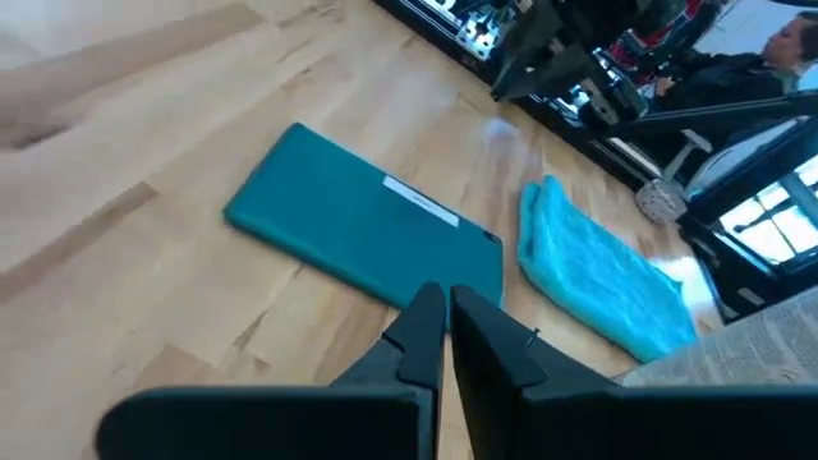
How much lateral travel brings the tool tip in line with the microfiber cloth at pixel 601,281?
a) left 0.163 metres
b) right 0.163 metres
=> b) right 0.163 metres
how far ahead along the gripper direction is the microfiber cloth at pixel 601,281
a) 0.166 metres
b) 0.075 metres
c) 0.246 metres
d) 0.112 metres
=> c) 0.246 metres
